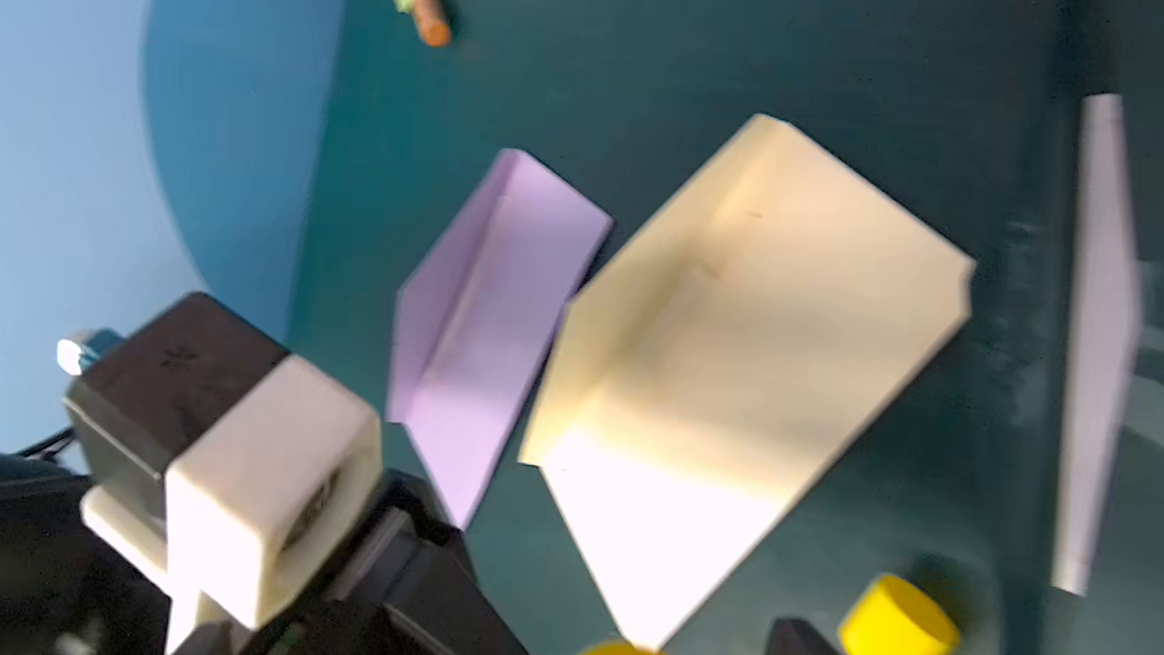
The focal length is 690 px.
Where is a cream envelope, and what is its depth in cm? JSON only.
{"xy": [742, 360], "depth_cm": 31.5}
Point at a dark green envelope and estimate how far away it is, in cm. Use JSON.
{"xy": [1031, 340], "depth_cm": 23.2}
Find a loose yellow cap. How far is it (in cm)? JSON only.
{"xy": [897, 649], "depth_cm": 22.8}
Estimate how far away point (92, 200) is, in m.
0.703
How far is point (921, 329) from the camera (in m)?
0.258
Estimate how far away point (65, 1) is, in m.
0.689
